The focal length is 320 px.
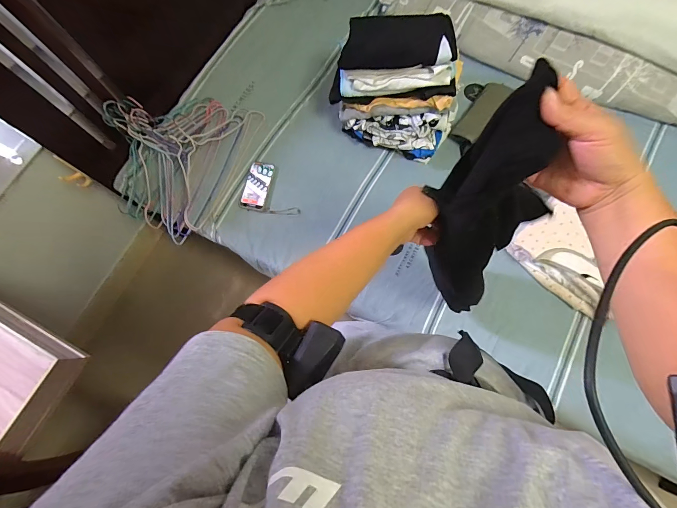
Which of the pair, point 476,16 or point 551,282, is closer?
point 551,282

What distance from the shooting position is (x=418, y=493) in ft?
0.507

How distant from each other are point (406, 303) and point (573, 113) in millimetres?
632

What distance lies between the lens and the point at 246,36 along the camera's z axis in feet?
3.379

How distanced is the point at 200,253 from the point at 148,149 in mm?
777

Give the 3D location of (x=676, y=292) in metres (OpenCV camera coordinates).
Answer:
(0.262, 0.030, 0.248)

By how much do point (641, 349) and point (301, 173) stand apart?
82.8cm

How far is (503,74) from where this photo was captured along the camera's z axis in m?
1.003

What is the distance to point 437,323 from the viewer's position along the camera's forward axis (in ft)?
2.704

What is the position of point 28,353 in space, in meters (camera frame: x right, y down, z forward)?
(-0.543, 0.174, 0.560)

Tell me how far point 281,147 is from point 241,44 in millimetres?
382

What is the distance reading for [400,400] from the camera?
0.202m

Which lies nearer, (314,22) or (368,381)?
(368,381)

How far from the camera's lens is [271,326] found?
11.52 inches

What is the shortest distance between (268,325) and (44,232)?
44.32 inches

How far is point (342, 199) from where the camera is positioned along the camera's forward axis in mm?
922

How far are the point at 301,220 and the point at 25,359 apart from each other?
0.632 metres

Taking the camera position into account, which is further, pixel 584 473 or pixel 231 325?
pixel 231 325

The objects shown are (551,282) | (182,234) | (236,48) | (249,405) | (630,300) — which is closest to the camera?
(249,405)

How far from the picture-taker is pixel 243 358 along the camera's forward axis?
0.790 ft

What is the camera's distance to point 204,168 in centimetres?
92.8

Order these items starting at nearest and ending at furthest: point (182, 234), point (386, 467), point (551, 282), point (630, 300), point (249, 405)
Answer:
1. point (386, 467)
2. point (249, 405)
3. point (630, 300)
4. point (551, 282)
5. point (182, 234)

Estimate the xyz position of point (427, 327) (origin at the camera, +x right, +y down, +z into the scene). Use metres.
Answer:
(0.229, 0.190, 0.822)
